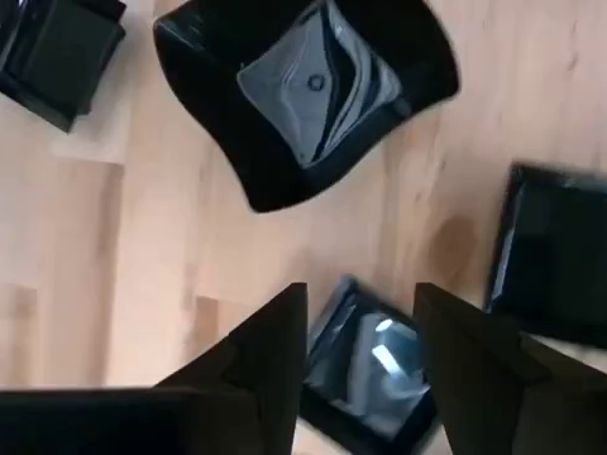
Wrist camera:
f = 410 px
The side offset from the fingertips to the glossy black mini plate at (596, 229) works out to 9.1 cm right.
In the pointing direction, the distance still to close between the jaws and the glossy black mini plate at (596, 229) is 4.8 cm.
